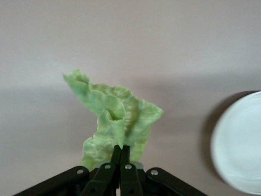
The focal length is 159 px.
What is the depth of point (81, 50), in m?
0.282
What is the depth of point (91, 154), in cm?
16.6
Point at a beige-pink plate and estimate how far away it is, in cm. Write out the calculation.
Pixel: (240, 143)
Edge pixels: (235, 102), (235, 188)
Span in pixels = 188 - 102 = 86 px
Actual span ≈ 16.1 cm
Distance from the camera = focal length · actual span / span in pixels = 159 · 16.1 / 86 = 29.8 cm
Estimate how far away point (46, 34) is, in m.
0.278
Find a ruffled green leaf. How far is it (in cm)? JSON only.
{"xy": [116, 119], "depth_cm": 16.4}
